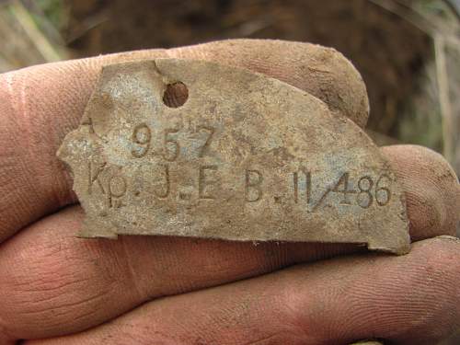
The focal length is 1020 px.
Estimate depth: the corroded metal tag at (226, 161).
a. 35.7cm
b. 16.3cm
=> b
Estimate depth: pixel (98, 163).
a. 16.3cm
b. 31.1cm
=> a
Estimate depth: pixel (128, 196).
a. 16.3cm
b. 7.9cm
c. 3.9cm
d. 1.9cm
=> a
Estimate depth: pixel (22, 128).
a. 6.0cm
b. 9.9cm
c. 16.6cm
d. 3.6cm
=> c
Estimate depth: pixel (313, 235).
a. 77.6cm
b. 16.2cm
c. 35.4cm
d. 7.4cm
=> b
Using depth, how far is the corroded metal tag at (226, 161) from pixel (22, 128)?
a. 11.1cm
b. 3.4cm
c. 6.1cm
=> b
